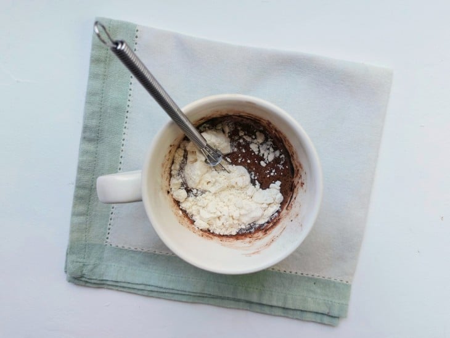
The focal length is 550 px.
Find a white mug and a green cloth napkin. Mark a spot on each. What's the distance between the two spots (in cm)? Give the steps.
White mug: pixel (208, 242), depth: about 32.1 cm
Green cloth napkin: pixel (191, 82), depth: about 34.2 cm
Difference across the image: about 9.7 cm
Depth difference = 34.2 - 32.1 = 2.1 cm
Distance = sqrt(difference across the image^2 + depth difference^2) = sqrt(9.7^2 + 2.1^2) = 9.9 cm
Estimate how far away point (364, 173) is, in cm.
34.5
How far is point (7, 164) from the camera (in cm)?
35.5
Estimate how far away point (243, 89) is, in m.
0.341
